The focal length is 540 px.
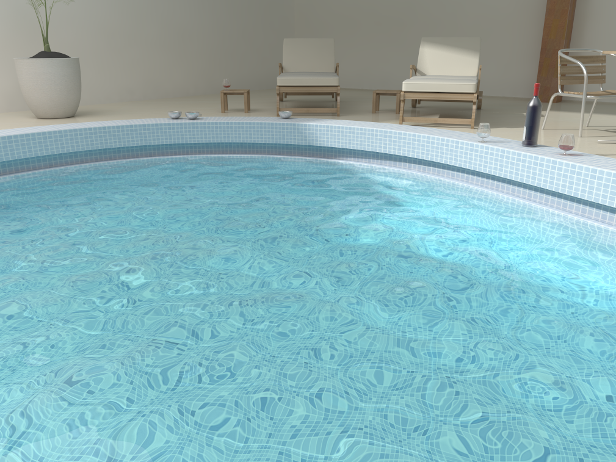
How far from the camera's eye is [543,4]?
762 cm

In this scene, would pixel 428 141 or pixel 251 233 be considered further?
pixel 428 141

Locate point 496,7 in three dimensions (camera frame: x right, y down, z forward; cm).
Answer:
(279, -330, 801)

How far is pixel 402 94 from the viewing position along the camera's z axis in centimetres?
532

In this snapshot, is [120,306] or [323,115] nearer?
[120,306]

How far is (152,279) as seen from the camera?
2.50 metres

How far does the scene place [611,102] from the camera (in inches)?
291

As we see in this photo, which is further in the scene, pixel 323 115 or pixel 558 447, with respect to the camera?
pixel 323 115

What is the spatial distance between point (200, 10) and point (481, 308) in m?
7.78

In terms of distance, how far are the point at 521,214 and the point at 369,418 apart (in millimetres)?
2323

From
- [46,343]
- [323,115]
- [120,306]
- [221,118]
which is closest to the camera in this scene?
[46,343]

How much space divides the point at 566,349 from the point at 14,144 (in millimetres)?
4353

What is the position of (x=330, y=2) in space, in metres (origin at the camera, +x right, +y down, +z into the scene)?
(0.41, -4.10, 9.73)

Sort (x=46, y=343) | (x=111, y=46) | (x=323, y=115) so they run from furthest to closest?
(x=111, y=46), (x=323, y=115), (x=46, y=343)

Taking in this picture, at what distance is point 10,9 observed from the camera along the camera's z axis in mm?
6418

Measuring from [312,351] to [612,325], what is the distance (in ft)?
3.83

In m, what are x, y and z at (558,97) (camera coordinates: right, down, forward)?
(3.53, -1.87, 7.63)

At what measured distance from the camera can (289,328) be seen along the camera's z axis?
207 cm

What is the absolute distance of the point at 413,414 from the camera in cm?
159

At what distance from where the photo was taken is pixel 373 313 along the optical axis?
2184mm

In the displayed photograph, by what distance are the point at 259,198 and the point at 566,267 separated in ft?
6.68

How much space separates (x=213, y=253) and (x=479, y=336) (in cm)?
141

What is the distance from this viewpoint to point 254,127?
5.21 m
